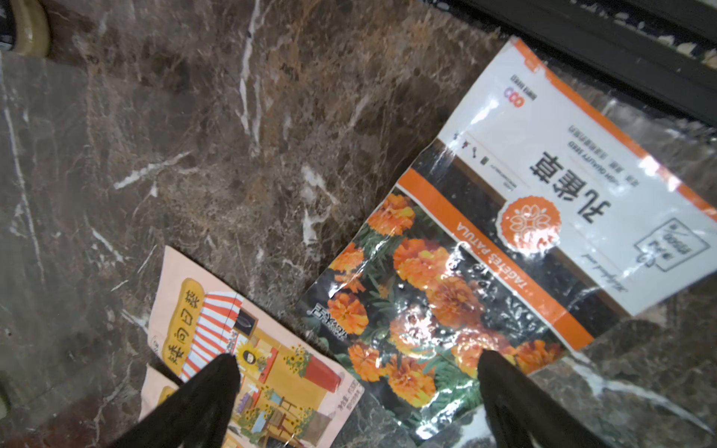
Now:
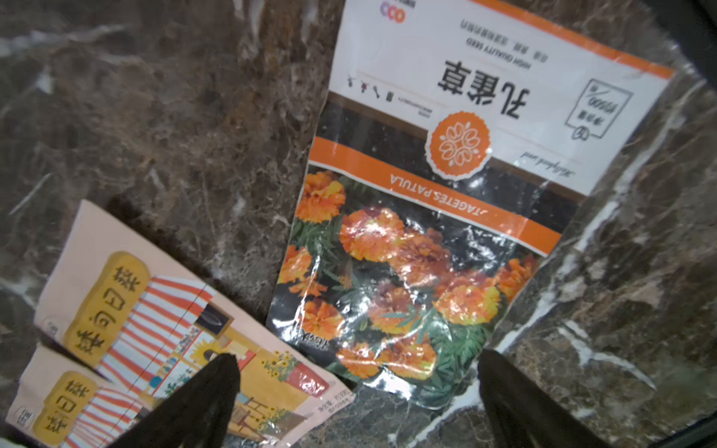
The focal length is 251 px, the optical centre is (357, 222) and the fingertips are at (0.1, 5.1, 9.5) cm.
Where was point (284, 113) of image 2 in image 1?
[280, 187]
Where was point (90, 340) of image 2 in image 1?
[175, 352]
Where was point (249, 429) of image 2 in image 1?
[287, 434]
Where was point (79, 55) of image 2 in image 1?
[169, 172]
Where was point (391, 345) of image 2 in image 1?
[399, 363]
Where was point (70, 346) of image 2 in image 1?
[165, 359]
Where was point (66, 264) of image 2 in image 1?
[160, 295]
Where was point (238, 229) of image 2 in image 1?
[261, 272]
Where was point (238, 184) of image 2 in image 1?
[258, 239]
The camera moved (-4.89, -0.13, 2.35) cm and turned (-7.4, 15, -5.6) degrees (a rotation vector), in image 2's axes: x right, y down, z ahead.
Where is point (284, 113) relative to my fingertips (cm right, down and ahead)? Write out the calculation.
Match in image 1: (280, 187)
Lens distortion: small
With the camera's turn undone = (280, 187) rotated by (7.4, -15, 5.6) degrees = (202, 134)
Shift in x = 202 - 284 = -82 px
Pixels from centre = 202 - 357 = -155 px
Depth = (focal length * move right - pixels from centre * move ahead) / shift = (251 * (-4.89) - (-155) * 2.35) / (-82) = (-1227.39 - (-364.25)) / (-82) = -863.14 / (-82) = 10.5 cm
Right of the camera: about -3.1 cm
Down from the camera: about -4.3 cm
Offset = (right, down, depth) - fingertips = (-3.1, -4.3, 10.5) - (0.1, 5.1, 9.5) = (-3.2, -9.4, 1.0) cm
Would the fingertips close on that exact spot? no
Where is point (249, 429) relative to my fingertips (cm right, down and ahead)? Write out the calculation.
Match in image 1: (287, 434)
Lens distortion: small
With the camera's turn undone = (287, 434) rotated by (7.4, -15, 5.6) degrees = (200, 394)
Shift in x = 200 - 249 = -49 px
Pixels from centre = 200 - 357 = -157 px
Depth = (focal length * move right - pixels from centre * move ahead) / shift = (251 * (-4.89) - (-157) * 2.35) / (-49) = (-1227.39 - (-368.95)) / (-49) = -858.44 / (-49) = 17.5 cm
Right of the camera: about -7.6 cm
Down from the camera: about 13.5 cm
Offset = (right, down, depth) - fingertips = (-7.6, 13.5, 17.5) - (0.1, 5.1, 9.5) = (-7.7, 8.4, 8.0) cm
Would the fingertips close on that exact spot? no
